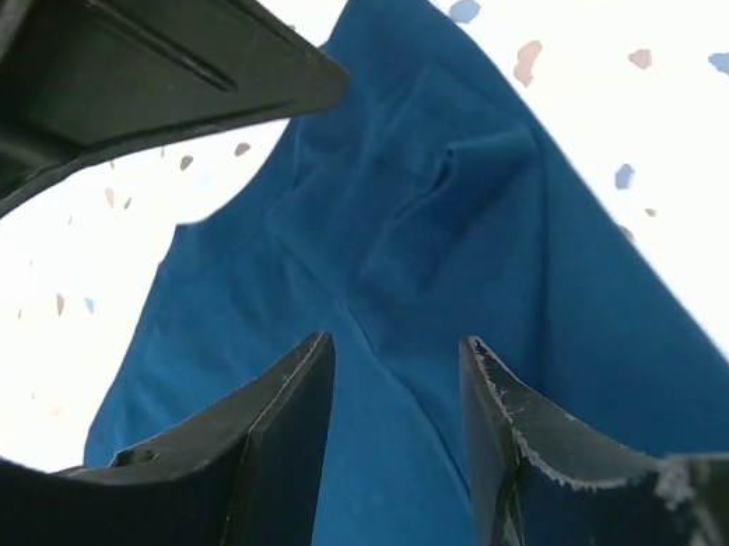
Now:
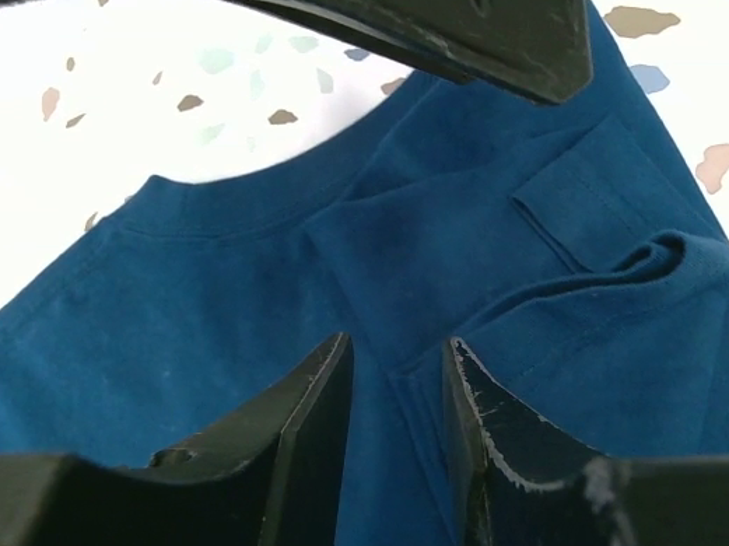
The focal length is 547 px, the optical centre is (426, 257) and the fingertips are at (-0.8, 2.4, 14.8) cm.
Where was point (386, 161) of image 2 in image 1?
[302, 156]
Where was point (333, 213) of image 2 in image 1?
[276, 210]
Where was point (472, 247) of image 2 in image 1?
[363, 199]
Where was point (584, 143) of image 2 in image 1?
[415, 92]
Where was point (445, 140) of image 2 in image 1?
[331, 126]
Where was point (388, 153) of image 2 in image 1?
[301, 150]
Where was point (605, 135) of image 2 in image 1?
[429, 77]
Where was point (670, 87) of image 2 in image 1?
[482, 11]
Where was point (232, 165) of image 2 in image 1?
[221, 197]
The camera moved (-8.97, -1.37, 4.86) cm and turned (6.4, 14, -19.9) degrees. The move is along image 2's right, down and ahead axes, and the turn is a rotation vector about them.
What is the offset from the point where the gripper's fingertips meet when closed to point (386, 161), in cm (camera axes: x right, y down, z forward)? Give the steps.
Same point in image 1: (302, 156)
Lens distortion: small
Without the rotation = (302, 156) rotated by (-6.4, -14, 19.9) degrees = (192, 149)
Disparity in x = 192 - 386 = -194 px
Pixels from centre = 192 - 426 = -234 px
Depth = (focal length × move right - pixels from centre × move ahead) / disparity = (547 × (-8.97) - (-234) × 4.86) / (-194) = (-4906.59 - (-1137.24)) / (-194) = -3769.35 / (-194) = 19.4 cm
Right of the camera = (x - centre x) × depth / focal length = (386 - 426) × 19.4 / 547 = -1.4 cm
Down from the camera = (y - centre y) × depth / focal length = (161 - 257) × 19.4 / 547 = -3.4 cm
From the fingertips = (right, down, depth) - fingertips = (-1.4, -3.4, 19.4) - (-0.8, 2.4, 14.8) = (-0.6, -5.8, 4.6) cm
Between the fingers? no
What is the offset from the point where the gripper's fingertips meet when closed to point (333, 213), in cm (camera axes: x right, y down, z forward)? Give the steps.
Same point in image 1: (276, 210)
Lens distortion: small
Without the rotation = (276, 210) rotated by (-6.4, -14, 19.9) degrees = (141, 192)
Disparity in x = 141 - 333 = -192 px
Pixels from centre = 141 - 426 = -285 px
Depth = (focal length × move right - pixels from centre × move ahead) / disparity = (547 × (-8.97) - (-285) × 4.86) / (-192) = (-4906.59 - (-1385.1)) / (-192) = -3521.49 / (-192) = 18.3 cm
Right of the camera = (x - centre x) × depth / focal length = (333 - 426) × 18.3 / 547 = -3.1 cm
Down from the camera = (y - centre y) × depth / focal length = (213 - 257) × 18.3 / 547 = -1.5 cm
From the fingertips = (right, down, depth) - fingertips = (-3.1, -1.5, 18.3) - (-0.8, 2.4, 14.8) = (-2.3, -3.9, 3.5) cm
Between the fingers? no
